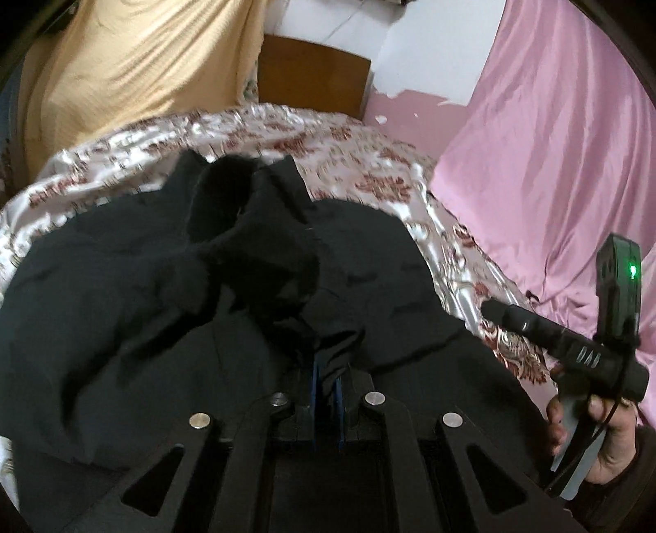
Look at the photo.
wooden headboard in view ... 1
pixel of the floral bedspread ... 349,148
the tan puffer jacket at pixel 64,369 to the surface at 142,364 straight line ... not in frame
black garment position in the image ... 164,312
